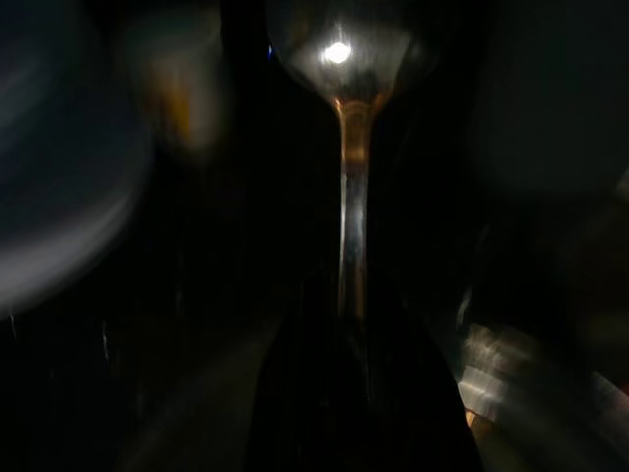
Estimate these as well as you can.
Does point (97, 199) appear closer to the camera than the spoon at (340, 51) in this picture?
no
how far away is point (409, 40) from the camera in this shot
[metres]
0.111 metres
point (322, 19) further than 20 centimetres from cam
no
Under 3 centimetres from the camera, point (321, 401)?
no
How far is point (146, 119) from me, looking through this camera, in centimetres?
34.4 centimetres
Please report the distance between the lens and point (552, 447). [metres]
0.158 metres
